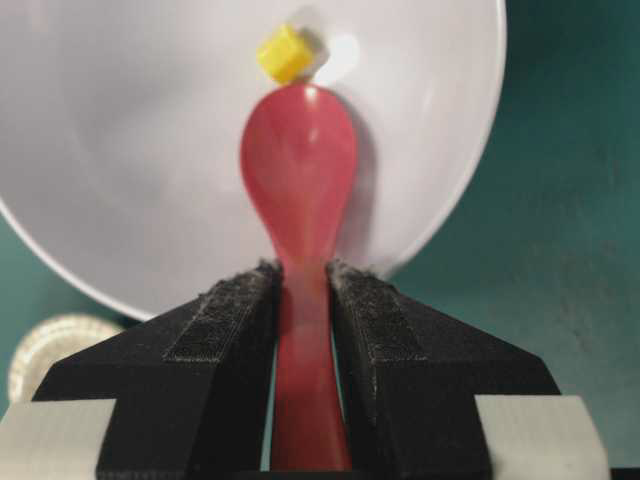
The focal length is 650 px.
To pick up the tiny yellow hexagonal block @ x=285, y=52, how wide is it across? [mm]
15 mm
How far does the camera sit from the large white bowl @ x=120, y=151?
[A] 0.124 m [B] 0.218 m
[B]
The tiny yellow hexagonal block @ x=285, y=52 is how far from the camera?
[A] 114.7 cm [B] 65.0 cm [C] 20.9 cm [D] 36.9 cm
[C]
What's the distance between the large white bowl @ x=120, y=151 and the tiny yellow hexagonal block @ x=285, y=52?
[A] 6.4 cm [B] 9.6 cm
[A]
